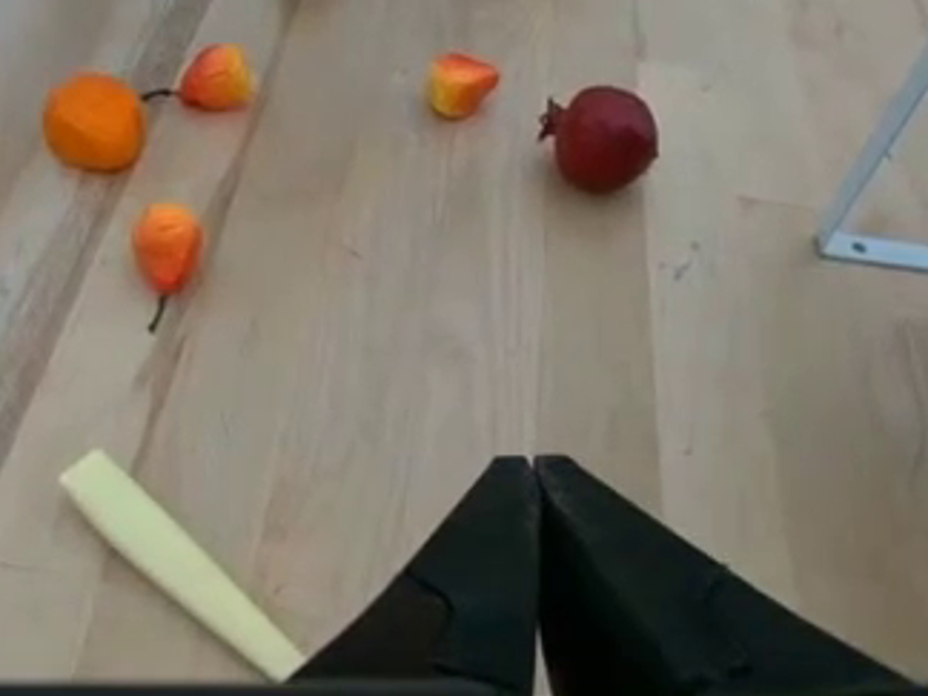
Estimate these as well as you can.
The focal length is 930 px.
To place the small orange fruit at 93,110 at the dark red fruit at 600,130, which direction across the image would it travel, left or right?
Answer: Right.
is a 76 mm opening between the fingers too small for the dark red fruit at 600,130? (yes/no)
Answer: No.
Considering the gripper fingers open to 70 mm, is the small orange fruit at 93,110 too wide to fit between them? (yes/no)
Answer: No.
